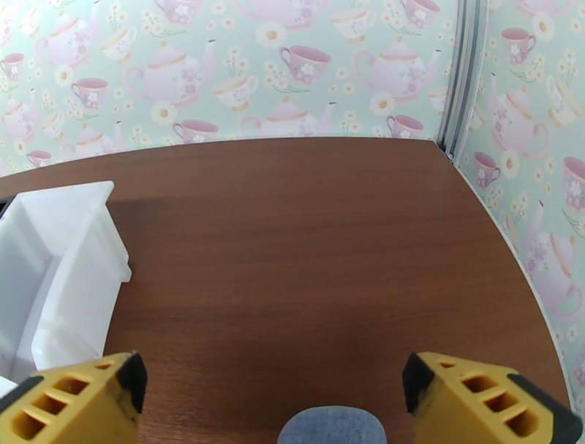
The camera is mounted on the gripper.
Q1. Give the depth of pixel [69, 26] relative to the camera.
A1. About 0.274 meters

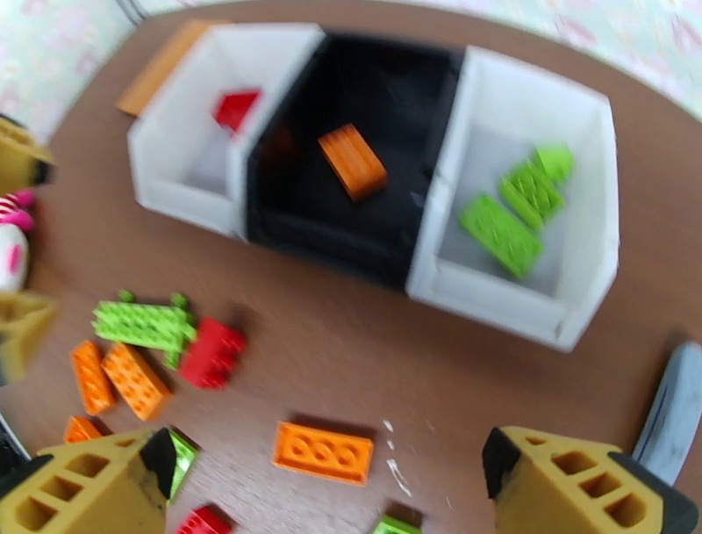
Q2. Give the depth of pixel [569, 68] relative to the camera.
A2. About 0.299 meters

